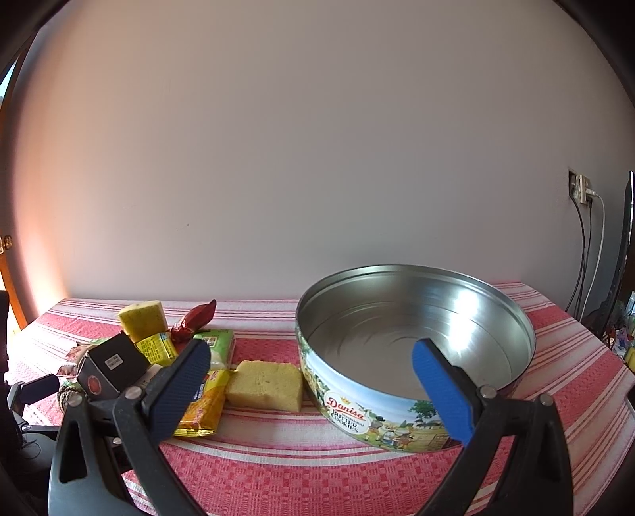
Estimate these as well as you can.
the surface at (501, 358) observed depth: 7.4 in.
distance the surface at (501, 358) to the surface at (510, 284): 11.9 in.
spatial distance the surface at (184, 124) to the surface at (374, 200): 13.0 in.
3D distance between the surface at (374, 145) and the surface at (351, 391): 12.8 in.
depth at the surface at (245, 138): 12.5 in.
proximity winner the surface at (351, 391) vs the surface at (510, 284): The surface at (351, 391).
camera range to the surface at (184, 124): 12.0 in.
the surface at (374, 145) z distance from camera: 12.7 in.
